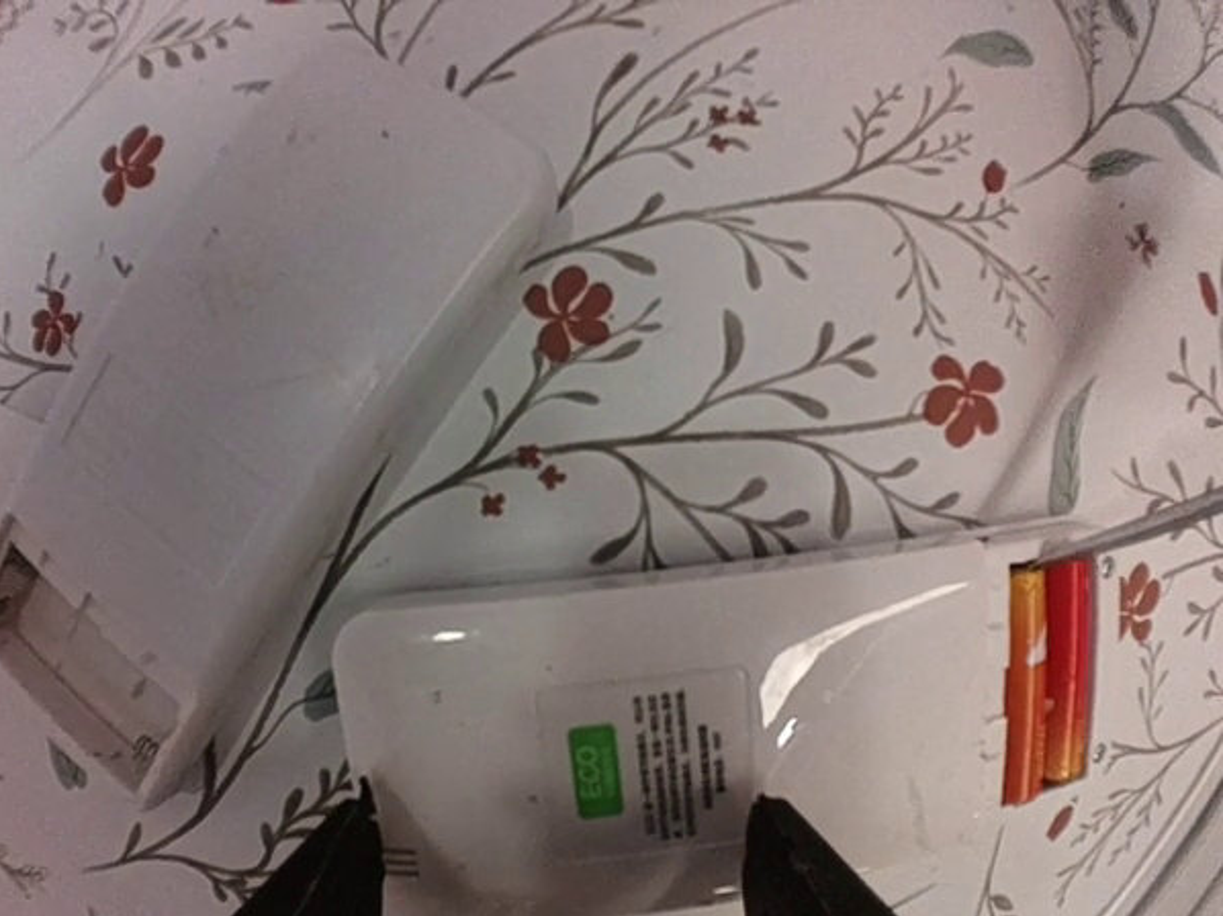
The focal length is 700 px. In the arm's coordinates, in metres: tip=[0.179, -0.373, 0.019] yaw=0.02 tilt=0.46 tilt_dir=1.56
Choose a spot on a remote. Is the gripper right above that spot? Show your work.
Remote: pixel (690, 749)
Going straight down, the gripper lands at: (565, 833)
Offset right in the image ≈ 0.018 m
Offset up in the image ≈ 0.014 m
Image right, in the arm's axes = (cos(yaw), sin(yaw)) = (cos(0.02), sin(0.02)) = (1.000, 0.020)
Image up, in the arm's axes = (-sin(yaw), cos(yaw)) = (-0.020, 1.000)
Move = offset right × image right + offset up × image up = 0.018 × (1.000, 0.020) + 0.014 × (-0.020, 1.000) = (0.018, 0.014) m
Goal = tip + move = (0.179, -0.373) + (0.018, 0.014) = (0.197, -0.359) m
Distance to move = √(0.018² + 0.014²) = 0.023 m
Lined up (within 0.02 m)? 0.023 ≥ 0.02, so no
